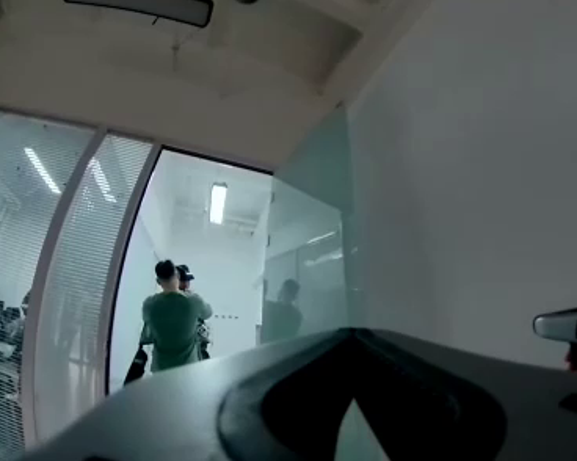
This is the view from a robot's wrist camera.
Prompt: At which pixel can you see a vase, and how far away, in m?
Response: not in frame

Prompt: What's the z-distance of pixel (154, 192) from the camera, in m?
Response: 3.32 m

